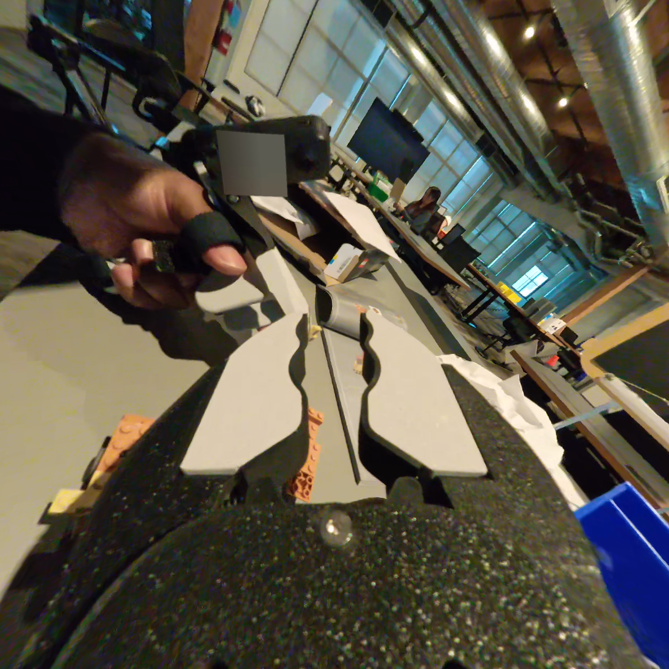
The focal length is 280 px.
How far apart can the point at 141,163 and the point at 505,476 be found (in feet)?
0.758

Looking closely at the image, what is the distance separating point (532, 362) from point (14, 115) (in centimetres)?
217.0

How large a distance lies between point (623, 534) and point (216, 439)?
417 mm

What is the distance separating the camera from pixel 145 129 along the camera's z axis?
2.154m

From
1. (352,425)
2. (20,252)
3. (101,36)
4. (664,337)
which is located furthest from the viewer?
(20,252)

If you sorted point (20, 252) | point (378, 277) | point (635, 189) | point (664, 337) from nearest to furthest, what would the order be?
point (664, 337) < point (378, 277) < point (20, 252) < point (635, 189)

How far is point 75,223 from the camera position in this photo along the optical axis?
0.579ft

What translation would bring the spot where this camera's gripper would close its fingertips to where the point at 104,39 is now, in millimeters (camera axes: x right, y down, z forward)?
(-316, -397, 243)

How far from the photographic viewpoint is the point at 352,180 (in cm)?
412.9

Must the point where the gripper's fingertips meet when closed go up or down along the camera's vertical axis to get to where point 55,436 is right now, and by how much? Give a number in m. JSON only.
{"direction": "down", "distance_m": 0.060}

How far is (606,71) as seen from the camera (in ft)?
7.856

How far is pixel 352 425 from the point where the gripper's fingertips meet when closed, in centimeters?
15.0

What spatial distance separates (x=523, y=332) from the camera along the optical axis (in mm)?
4314

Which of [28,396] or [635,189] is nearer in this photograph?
[28,396]

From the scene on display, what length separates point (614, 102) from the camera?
2.616 meters

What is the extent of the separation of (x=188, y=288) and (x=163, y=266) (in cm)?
2.7

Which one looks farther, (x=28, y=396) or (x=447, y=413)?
(x=28, y=396)

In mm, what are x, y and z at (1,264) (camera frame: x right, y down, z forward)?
(-977, -205, 824)

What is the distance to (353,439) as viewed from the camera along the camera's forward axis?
245mm

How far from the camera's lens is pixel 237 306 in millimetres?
174

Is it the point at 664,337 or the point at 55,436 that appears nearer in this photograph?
the point at 55,436

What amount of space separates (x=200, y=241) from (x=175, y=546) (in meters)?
0.150

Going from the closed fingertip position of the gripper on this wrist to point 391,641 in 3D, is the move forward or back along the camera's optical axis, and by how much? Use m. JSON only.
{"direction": "back", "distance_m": 0.106}

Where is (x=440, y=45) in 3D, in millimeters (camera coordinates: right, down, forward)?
(1645, -4468, 4339)

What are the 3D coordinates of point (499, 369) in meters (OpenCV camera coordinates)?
(2.433, 0.516, 4.139)

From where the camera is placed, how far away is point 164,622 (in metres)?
0.040

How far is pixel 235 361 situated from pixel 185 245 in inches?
4.24
